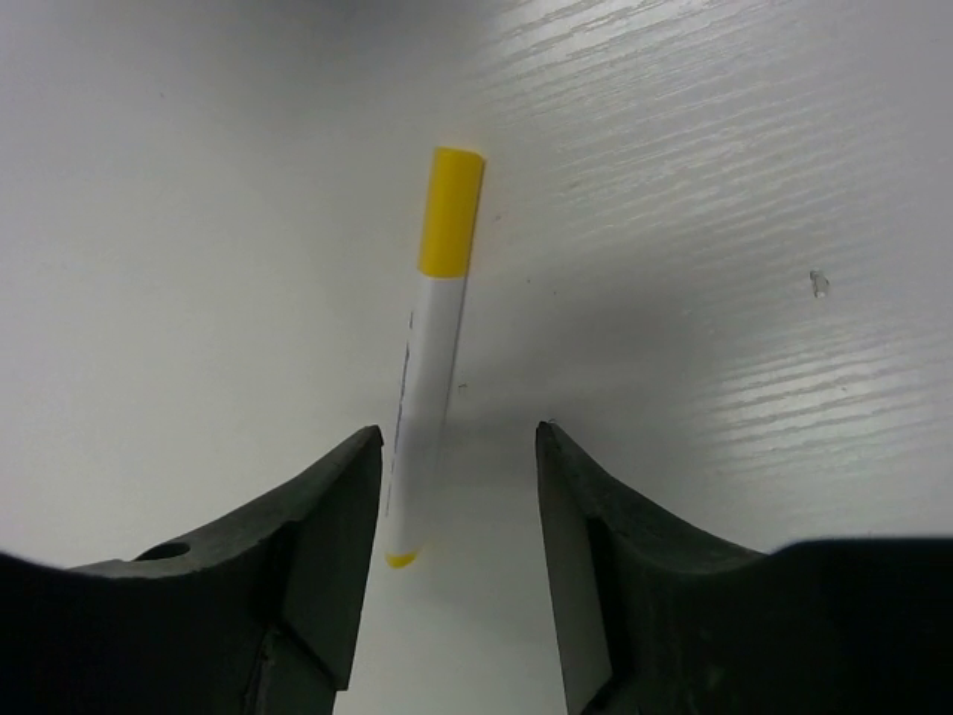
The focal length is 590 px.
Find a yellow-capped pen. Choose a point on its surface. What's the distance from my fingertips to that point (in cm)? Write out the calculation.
Where the fingertips would meet: at (458, 438), depth: about 14.9 cm
Yellow-capped pen: at (454, 172), depth: about 14.2 cm
Ahead = object depth - fingertip depth = 14.2 - 14.9 = -0.7 cm
Right of the fingertips: about -0.1 cm
Down from the fingertips: about -6.5 cm
Distance = sqrt(ahead^2 + right^2 + down^2) = sqrt((-0.7)^2 + (-0.1)^2 + (-6.5)^2) = 6.5 cm
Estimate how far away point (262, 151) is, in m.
0.16
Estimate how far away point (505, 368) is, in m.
0.16
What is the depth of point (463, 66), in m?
0.14
